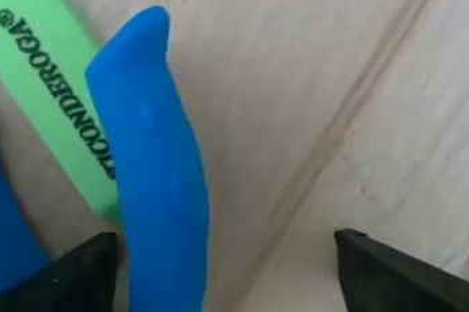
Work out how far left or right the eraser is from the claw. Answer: 4.2 cm to the left
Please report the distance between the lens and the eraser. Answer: 9.4 cm
